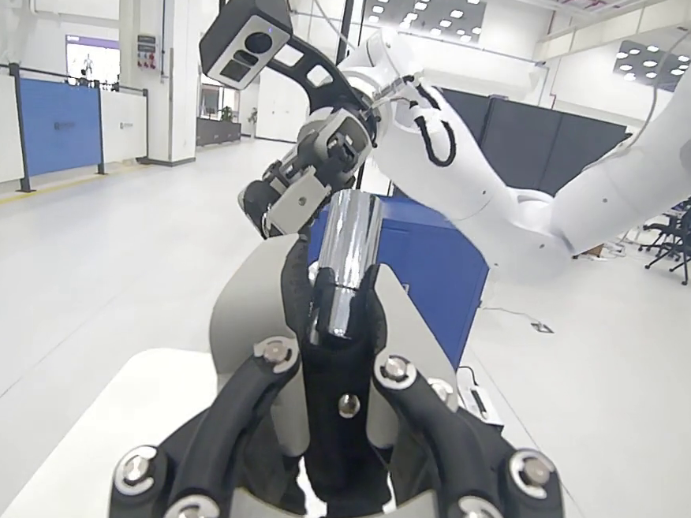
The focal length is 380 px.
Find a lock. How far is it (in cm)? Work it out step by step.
Pixel: (352, 240)
Edge pixels: (329, 331), (362, 192)
Apparent size = sqrt((362 - 329)^2 + (331 - 192)^2) = 143 px
Physical size: about 4.6 cm
Depth = focal length * physical size / apparent size = 380 * 4.6 / 143 = 12.2 cm
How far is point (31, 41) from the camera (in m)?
5.064
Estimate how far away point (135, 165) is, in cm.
575.7
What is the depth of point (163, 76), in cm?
520.5
